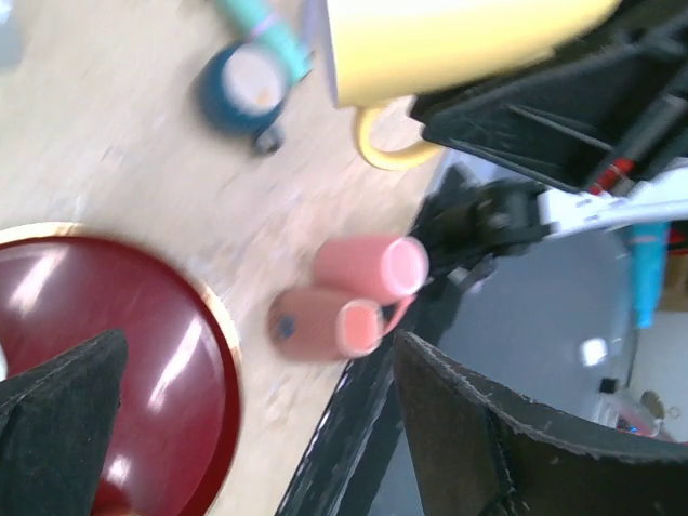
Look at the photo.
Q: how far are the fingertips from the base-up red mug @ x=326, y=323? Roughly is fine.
Around 28 centimeters

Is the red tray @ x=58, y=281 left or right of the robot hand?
Left

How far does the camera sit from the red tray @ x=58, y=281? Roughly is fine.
Around 39 centimeters

